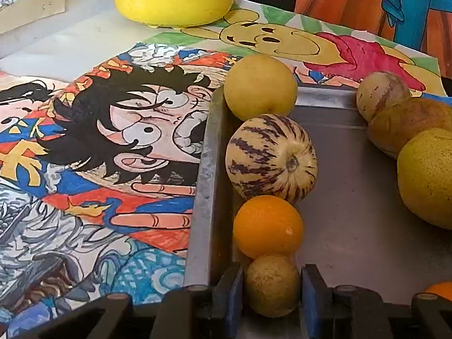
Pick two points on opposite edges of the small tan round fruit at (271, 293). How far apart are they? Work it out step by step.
Physical size: about 2.5 cm
Opposite edges: (271, 254), (271, 317)
Apparent size = 317 - 254 = 63 px
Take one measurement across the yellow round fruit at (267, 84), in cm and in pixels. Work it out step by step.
Physical size: about 5.5 cm
Opposite edges: (223, 90), (296, 81)
Apparent size = sqrt((296 - 223)^2 + (90 - 81)^2) = 74 px
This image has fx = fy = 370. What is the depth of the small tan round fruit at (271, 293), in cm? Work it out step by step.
Distance from the camera = focal length * physical size / apparent size = 370 * 2.5 / 63 = 14.7 cm
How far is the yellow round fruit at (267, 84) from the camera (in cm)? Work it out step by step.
Distance from the camera = focal length * physical size / apparent size = 370 * 5.5 / 74 = 27.5 cm
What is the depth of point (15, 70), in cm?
31.2
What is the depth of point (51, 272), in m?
0.148
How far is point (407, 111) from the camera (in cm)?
24.0
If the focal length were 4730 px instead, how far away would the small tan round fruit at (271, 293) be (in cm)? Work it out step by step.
Distance from the camera = focal length * physical size / apparent size = 4730 * 2.5 / 63 = 187.7 cm
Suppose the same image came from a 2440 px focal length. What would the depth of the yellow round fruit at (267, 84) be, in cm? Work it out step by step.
Distance from the camera = focal length * physical size / apparent size = 2440 * 5.5 / 74 = 181.4 cm
